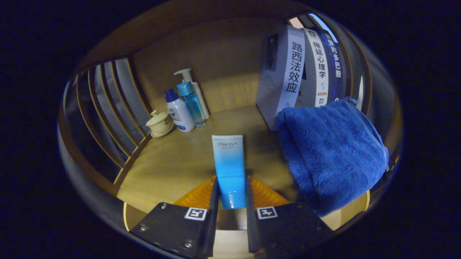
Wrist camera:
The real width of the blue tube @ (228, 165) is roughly 0.031 m.
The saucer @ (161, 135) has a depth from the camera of 0.301 m.
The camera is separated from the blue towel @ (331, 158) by 0.083 m.
